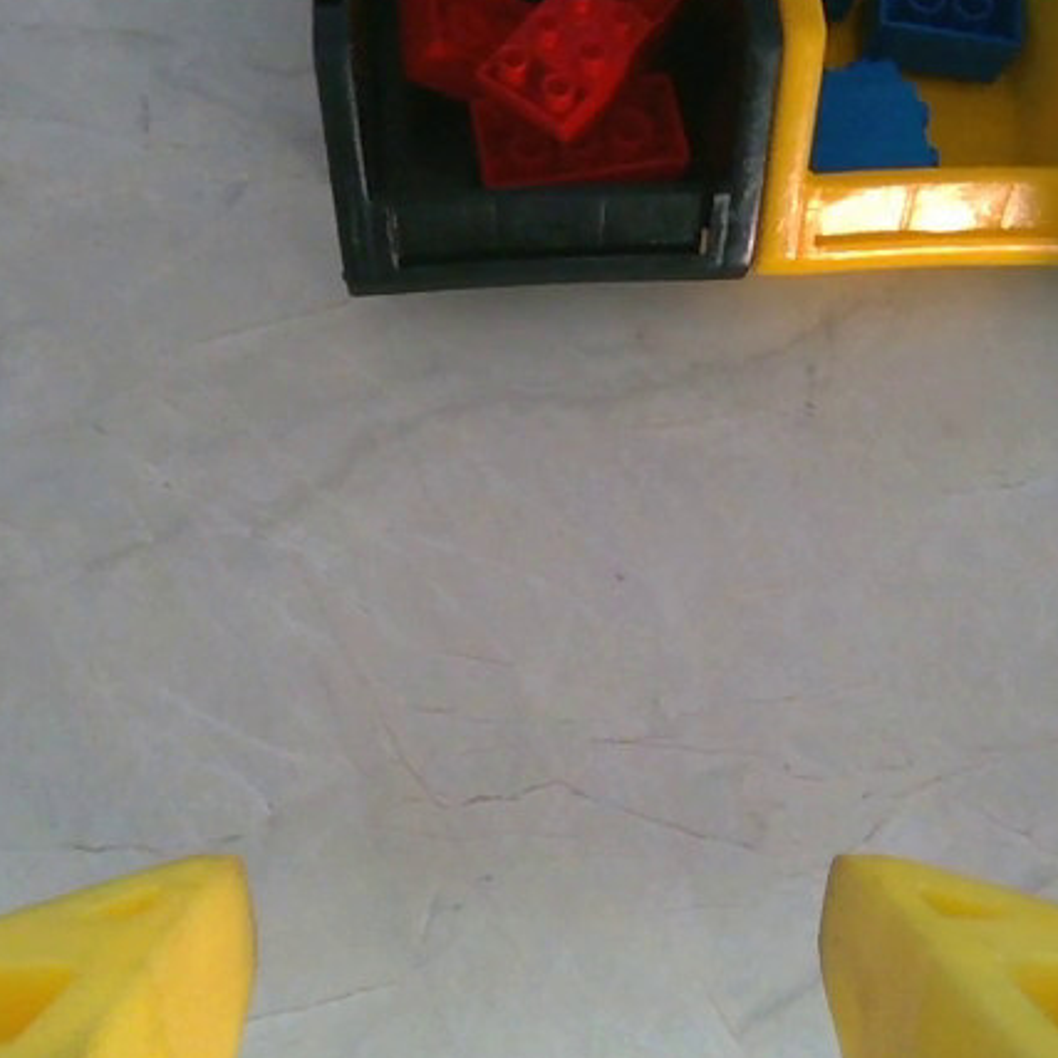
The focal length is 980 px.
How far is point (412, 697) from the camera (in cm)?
28.7
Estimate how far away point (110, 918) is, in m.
0.08
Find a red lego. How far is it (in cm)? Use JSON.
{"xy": [635, 142], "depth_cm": 30.0}
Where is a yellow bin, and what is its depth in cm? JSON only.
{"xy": [1004, 201], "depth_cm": 28.4}
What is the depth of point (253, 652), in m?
0.29
